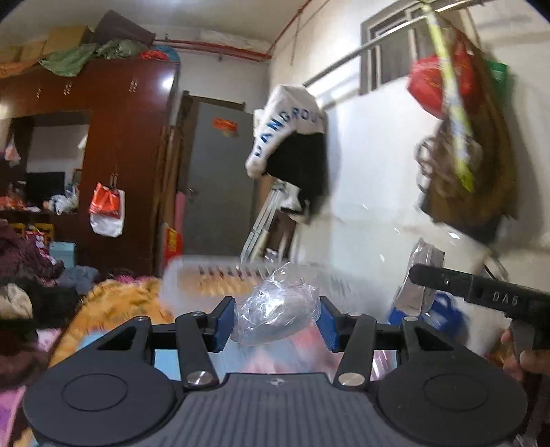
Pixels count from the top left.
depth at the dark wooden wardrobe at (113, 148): 1.90m
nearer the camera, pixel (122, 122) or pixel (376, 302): Pixel (376, 302)
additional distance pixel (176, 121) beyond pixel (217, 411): 2.46m
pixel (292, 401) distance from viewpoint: 0.05m
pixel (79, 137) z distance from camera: 2.05m
